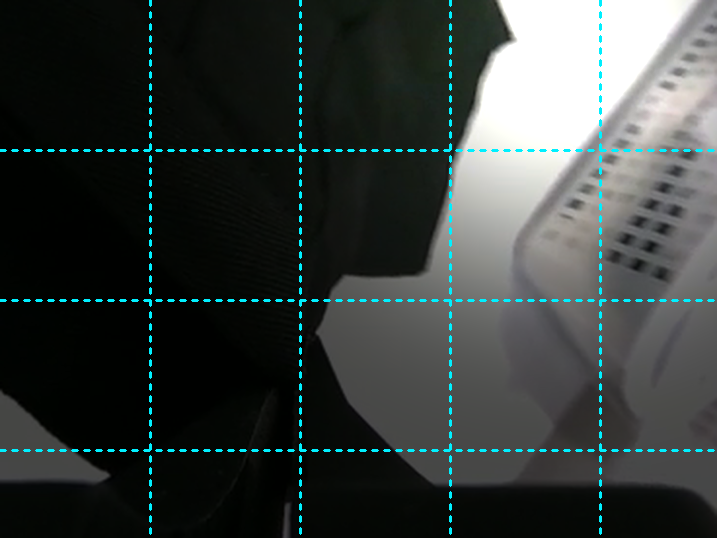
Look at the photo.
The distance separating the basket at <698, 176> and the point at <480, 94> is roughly 11.0 centimetres.
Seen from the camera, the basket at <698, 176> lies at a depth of 36.1 centimetres.
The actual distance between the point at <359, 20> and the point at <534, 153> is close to 15.3 centimetres.
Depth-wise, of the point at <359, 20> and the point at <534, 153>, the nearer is the point at <359, 20>.
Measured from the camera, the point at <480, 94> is 34.8 centimetres away.
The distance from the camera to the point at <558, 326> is 49.4 centimetres.
